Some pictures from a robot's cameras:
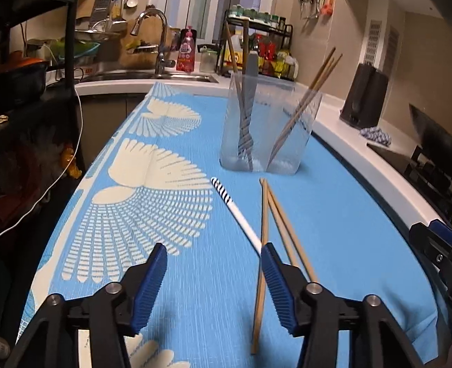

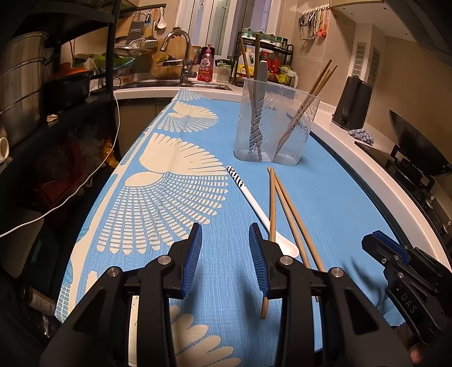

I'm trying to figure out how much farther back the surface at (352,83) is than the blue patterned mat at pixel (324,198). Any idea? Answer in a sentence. The depth of the surface at (352,83) exceeds that of the blue patterned mat at pixel (324,198) by 19.1cm.
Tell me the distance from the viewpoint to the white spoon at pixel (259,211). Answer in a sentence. The camera sees the white spoon at pixel (259,211) at a depth of 21.9cm.
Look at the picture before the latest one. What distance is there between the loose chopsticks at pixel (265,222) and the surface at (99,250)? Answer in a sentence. distance from the loose chopsticks at pixel (265,222) to the surface at (99,250) is roughly 18.7cm
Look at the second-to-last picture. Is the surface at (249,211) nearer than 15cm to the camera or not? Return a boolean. False
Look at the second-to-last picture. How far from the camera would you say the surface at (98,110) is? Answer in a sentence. Judging by eye, the surface at (98,110) is 66.8cm from the camera.
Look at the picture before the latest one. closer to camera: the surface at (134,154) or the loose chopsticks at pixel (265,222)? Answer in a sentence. Checking the surface at (134,154) against the loose chopsticks at pixel (265,222), the one with less depth is the loose chopsticks at pixel (265,222).
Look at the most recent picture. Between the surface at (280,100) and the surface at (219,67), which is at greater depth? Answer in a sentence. Comparing the surface at (219,67) and the surface at (280,100), the more distant object is the surface at (219,67).
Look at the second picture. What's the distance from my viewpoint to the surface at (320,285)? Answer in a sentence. The surface at (320,285) has a depth from the camera of 6.0cm.
